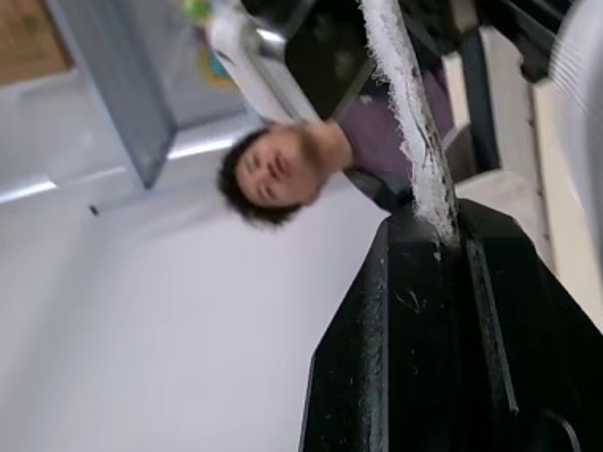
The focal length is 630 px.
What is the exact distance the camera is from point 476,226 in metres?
0.076

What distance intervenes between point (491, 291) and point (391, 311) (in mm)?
11

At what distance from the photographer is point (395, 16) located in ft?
0.282

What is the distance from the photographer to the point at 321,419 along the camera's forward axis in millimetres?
61

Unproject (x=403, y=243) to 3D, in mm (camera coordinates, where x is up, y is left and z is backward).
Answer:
(-2, -12, -75)

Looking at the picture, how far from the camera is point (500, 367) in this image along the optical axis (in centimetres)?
6.0

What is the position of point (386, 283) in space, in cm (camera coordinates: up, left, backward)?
(-0.6, -0.9, -6.9)

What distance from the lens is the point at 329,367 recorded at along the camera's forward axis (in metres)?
0.064

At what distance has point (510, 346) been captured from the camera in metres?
0.061

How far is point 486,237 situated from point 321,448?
31 millimetres

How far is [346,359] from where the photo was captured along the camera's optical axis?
0.211ft

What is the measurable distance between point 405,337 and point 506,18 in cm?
14.8

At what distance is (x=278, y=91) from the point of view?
0.187 metres

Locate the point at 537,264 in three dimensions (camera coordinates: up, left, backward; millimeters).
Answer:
(-4, -27, -69)

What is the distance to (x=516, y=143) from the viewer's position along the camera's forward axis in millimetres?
430

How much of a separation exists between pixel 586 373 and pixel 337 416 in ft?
0.081
